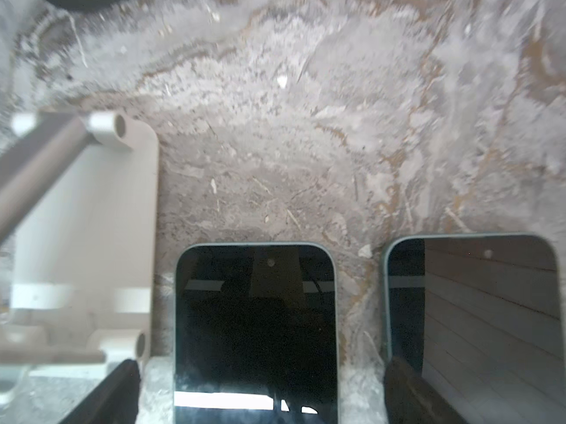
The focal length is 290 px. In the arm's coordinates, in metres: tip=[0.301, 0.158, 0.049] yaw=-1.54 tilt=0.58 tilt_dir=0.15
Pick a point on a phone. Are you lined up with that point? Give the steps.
Phone: at (254, 305)
Going straight down, the gripper lands at: (263, 339)
Offset right in the image ≈ -0.004 m
Offset up in the image ≈ 0.014 m
Image right, in the arm's axes = (cos(yaw), sin(yaw)) = (cos(-1.54), sin(-1.54)) = (0.031, -1.000)
Image up, in the arm's axes = (-sin(yaw), cos(yaw)) = (1.000, 0.031)
Move = offset right · image right + offset up · image up = -0.004 · (0.031, -1.000) + 0.014 · (1.000, 0.031) = (0.014, 0.004) m
Goal = tip + move = (0.301, 0.158) + (0.014, 0.004) = (0.315, 0.162) m
Length of the move = √(0.014² + 0.004²) = 0.015 m
Lined up (within 0.02 m)? 0.015 < 0.02, so yes
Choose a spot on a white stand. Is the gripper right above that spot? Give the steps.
White stand: at (84, 242)
Going straight down, the gripper lands at: (263, 339)
Offset right in the image ≈ -0.087 m
Offset up in the image ≈ 0.041 m
Image right, in the arm's axes = (cos(yaw), sin(yaw)) = (cos(-1.54), sin(-1.54)) = (0.031, -1.000)
Image up, in the arm's axes = (-sin(yaw), cos(yaw)) = (1.000, 0.031)
Move = offset right · image right + offset up · image up = -0.087 · (0.031, -1.000) + 0.041 · (1.000, 0.031) = (0.038, 0.088) m
Goal = tip + move = (0.301, 0.158) + (0.038, 0.088) = (0.339, 0.246) m
Length of the move = √(0.038² + 0.088²) = 0.096 m
Lined up (within 0.02 m)? 0.096 ≥ 0.02, so no
